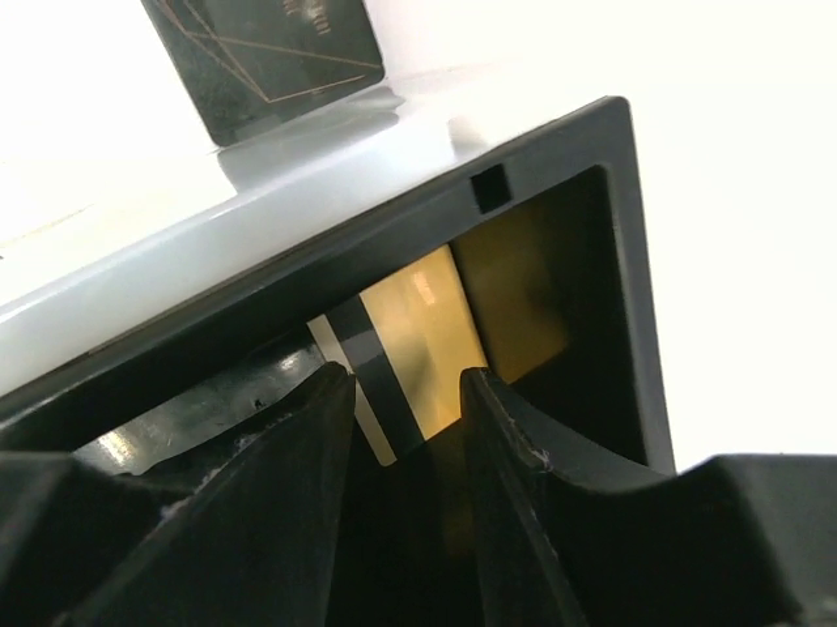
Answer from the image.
Compute the lateral displacement of the small black card at 262,52 from the center of the fingertips. I need it in meters.

left 0.037

What's the distance to the gold credit card at 412,333 from the camera position, in meters? Number only.

0.173

With 0.03 m more along my pointing direction, would I still be short of the small black card at 262,52? True or false?

true

